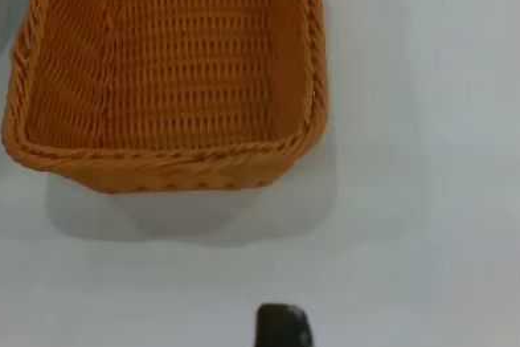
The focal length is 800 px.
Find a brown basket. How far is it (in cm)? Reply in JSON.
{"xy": [172, 15], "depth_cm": 60.7}
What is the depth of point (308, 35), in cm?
48.2
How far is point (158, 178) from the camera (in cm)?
48.4
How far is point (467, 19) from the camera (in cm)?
58.0
